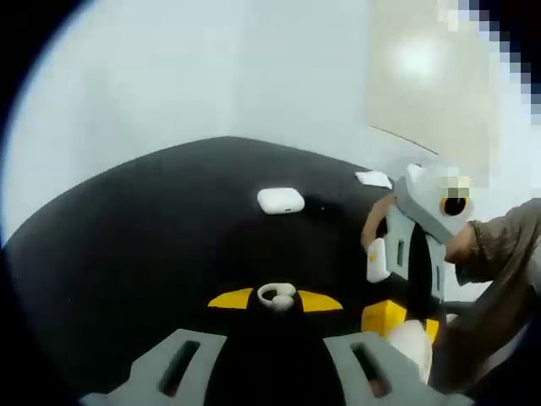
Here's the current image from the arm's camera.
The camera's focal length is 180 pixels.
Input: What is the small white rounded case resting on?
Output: The small white rounded case is resting on the black table.
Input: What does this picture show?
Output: It shows a gripper's view of a dark table with a small white case on it and a person's hand beside a grey and yellow device on the right.
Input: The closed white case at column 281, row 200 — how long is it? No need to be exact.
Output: 59 millimeters
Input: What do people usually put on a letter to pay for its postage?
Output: A stamp
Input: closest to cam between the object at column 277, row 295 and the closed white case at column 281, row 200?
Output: The object at column 277, row 295
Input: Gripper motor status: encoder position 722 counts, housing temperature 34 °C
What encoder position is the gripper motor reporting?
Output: 722 counts
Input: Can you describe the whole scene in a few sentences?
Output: A black table stands in front of a pale wall, with a small white rounded case lying on it. Grey and yellow gripper parts fill the bottom of the view. On the right, a hand reaches in beside a grey, white and yellow device.
